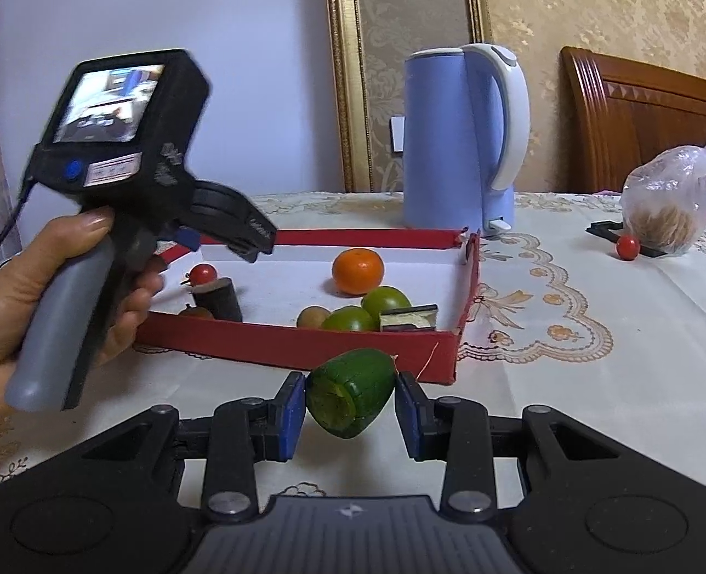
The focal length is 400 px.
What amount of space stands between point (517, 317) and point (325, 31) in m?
0.971

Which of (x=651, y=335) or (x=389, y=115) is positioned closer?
(x=651, y=335)

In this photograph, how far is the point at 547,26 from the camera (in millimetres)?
876

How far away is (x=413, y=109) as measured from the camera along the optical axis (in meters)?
0.459

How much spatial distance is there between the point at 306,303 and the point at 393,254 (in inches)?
4.21

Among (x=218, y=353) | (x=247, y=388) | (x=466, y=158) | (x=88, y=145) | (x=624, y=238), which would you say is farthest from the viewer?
(x=466, y=158)

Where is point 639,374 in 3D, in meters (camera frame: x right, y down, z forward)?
(0.177, 0.054, 0.205)

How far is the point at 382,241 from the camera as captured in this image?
401 millimetres

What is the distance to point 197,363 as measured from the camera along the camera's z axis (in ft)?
0.877

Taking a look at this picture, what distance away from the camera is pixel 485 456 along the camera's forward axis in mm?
70

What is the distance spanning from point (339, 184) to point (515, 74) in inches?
30.17

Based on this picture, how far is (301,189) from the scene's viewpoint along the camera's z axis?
3.608 feet

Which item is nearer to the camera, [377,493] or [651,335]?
[377,493]

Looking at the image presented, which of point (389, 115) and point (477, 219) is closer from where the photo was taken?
point (477, 219)

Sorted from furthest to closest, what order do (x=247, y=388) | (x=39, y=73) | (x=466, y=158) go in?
(x=39, y=73), (x=466, y=158), (x=247, y=388)

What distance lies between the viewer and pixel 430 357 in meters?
0.222

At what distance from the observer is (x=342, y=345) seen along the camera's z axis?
23.2 cm

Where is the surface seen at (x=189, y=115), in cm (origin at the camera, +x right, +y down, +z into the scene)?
(-8.1, -8.5, 18.0)

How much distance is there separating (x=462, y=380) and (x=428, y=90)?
348mm

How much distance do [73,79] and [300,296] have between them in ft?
0.819

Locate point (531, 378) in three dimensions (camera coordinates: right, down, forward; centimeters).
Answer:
(10.5, 5.4, 22.1)

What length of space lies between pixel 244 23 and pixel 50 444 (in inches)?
43.44

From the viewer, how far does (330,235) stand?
416 mm
